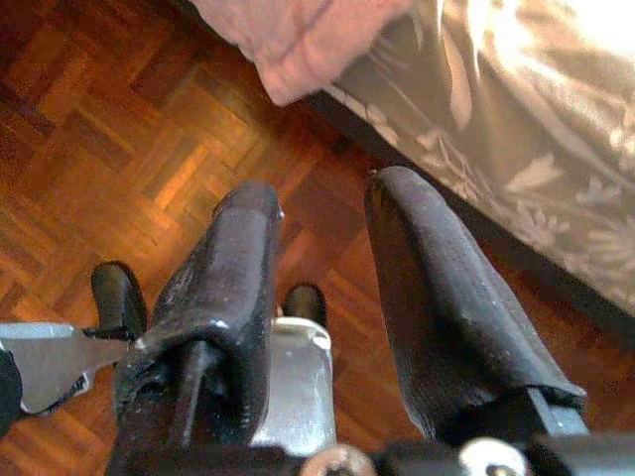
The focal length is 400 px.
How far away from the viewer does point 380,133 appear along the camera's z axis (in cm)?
46.4

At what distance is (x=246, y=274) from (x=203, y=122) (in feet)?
2.156

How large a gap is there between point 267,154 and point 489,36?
0.442 m

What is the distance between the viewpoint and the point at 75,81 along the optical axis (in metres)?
0.673

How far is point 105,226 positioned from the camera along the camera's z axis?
674mm

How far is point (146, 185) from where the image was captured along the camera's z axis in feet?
2.204

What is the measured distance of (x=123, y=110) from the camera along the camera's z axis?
26.42 inches

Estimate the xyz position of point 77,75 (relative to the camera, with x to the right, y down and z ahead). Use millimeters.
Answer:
(-397, -273, 673)

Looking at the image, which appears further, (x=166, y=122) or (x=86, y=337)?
(x=166, y=122)

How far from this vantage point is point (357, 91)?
1.335ft

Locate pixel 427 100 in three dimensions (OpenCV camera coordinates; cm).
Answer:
(10.0, -11.7, 33.9)

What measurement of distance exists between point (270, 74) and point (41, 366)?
0.369 m

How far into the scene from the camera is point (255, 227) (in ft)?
0.226

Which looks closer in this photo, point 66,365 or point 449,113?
point 449,113

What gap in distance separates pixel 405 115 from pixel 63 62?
0.616 m

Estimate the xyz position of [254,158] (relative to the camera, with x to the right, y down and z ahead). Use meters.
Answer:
(-0.095, -0.130, 0.665)

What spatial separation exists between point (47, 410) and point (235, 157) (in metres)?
0.429

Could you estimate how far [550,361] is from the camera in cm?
6.5

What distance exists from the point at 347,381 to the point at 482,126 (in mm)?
494

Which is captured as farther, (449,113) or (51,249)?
(51,249)

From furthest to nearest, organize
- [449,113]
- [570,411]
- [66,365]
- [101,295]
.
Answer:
1. [101,295]
2. [66,365]
3. [449,113]
4. [570,411]

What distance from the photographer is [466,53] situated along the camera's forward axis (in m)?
0.279

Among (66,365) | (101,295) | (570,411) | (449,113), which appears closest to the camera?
(570,411)
